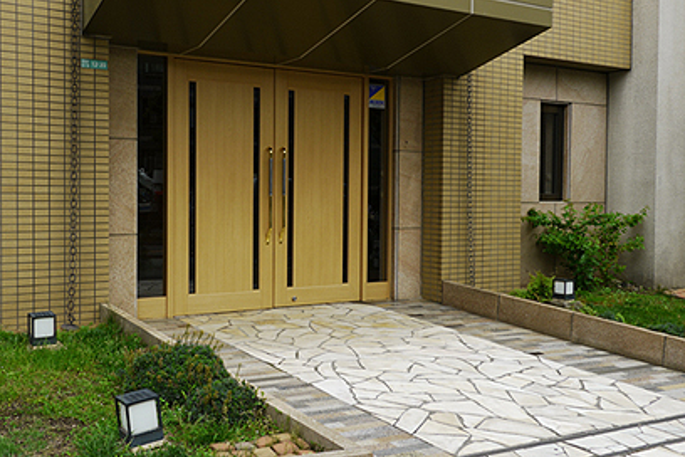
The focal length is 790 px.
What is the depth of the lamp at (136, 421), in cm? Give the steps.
Edge pixels: (134, 390), (144, 445)
Actual span ≈ 23.8 cm
Span in the image = √((144 - 134)² + (445 - 390)²) = 56 px
Distance from the camera = focal length · actual span / span in the image = 790 · 23.8 / 56 = 335.8 cm
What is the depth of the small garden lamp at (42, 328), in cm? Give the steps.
Edge pixels: (42, 311), (42, 345)
Actual span ≈ 22.0 cm
Span in the image = 345 - 311 = 34 px
Distance from the camera = focal length · actual span / span in the image = 790 · 22.0 / 34 = 511.2 cm
